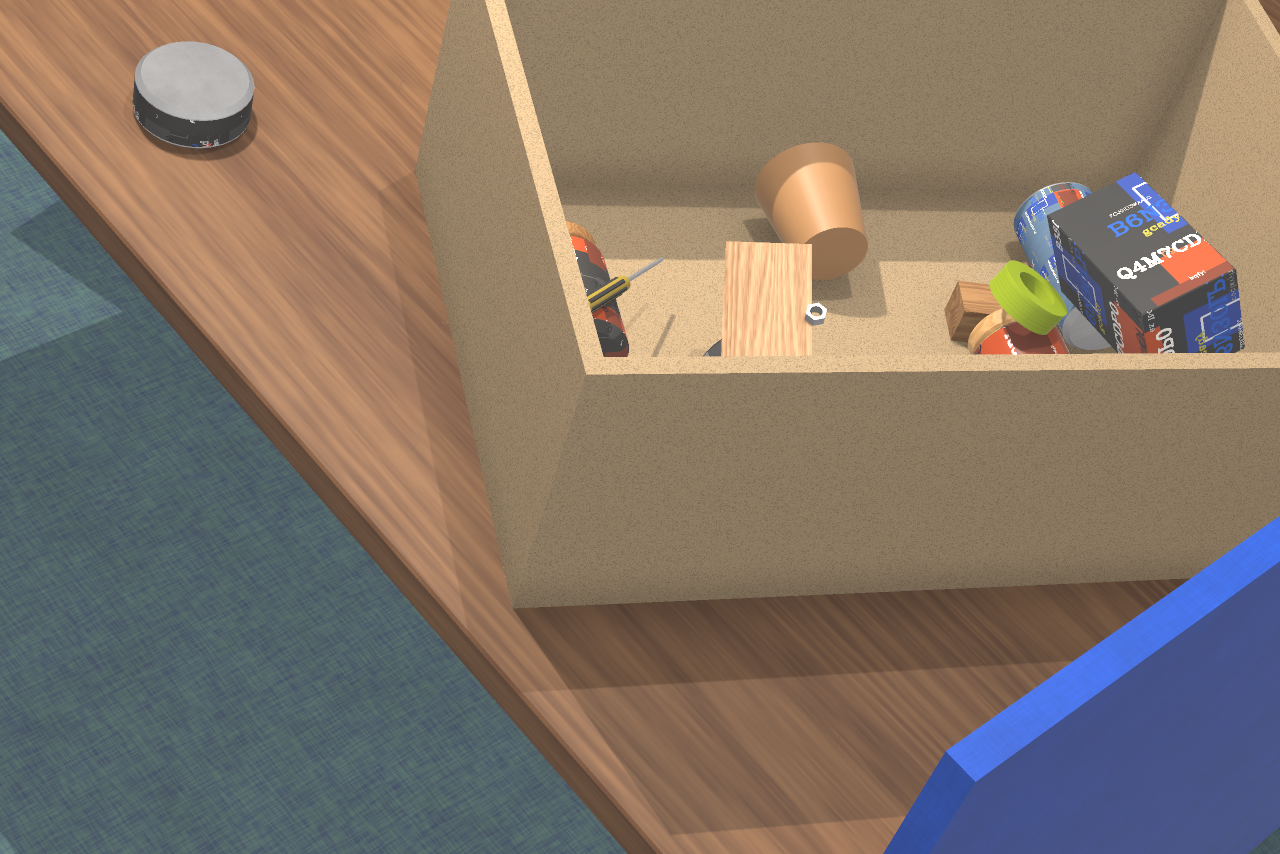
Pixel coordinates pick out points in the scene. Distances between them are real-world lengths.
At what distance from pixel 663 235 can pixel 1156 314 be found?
374mm

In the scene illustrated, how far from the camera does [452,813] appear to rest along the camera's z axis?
209.0cm

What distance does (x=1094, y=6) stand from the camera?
161.5cm

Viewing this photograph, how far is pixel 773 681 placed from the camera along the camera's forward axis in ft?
4.51

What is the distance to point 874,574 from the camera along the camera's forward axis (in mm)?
1426

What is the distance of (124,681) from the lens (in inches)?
82.74

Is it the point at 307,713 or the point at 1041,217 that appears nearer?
the point at 1041,217

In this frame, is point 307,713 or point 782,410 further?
point 307,713

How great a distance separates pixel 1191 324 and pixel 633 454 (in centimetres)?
43.9

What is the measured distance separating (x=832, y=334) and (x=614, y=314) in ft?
0.69

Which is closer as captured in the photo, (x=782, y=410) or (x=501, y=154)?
(x=782, y=410)

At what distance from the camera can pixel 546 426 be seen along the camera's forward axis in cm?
128.3

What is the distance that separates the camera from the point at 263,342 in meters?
1.46

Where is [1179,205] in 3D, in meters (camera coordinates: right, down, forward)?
(0.422, -0.173, 1.701)

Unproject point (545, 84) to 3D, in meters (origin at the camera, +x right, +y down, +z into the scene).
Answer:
(-0.068, -0.245, 1.556)

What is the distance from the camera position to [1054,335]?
5.085ft

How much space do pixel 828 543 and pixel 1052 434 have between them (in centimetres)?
15.7

